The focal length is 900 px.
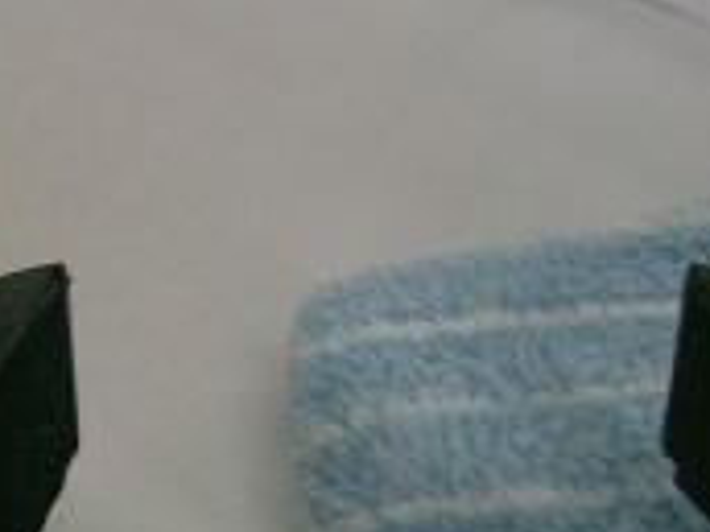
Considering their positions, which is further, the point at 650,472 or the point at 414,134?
the point at 414,134

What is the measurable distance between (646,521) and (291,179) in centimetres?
10.0

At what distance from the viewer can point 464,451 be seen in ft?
0.45

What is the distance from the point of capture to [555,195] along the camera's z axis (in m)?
0.17

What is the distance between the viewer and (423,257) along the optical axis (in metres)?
0.17

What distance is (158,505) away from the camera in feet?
0.48

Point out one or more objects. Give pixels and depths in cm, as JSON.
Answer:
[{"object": "cloth", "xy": [567, 463], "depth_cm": 11.7}]

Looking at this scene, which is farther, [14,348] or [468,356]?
[468,356]

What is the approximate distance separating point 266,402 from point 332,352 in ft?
0.05

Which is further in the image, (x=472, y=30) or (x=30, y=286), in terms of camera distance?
(x=472, y=30)

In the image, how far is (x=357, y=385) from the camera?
14.4 centimetres

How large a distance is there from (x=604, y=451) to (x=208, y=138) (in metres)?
0.11

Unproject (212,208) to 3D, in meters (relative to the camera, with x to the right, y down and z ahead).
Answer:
(-0.029, -0.012, 0.180)

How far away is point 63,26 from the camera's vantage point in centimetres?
21.5

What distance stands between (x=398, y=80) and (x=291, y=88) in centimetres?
2.3

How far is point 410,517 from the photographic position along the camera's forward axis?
132mm

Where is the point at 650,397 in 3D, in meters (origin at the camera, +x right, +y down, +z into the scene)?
(0.040, 0.018, 0.125)

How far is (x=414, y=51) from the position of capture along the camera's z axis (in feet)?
0.66
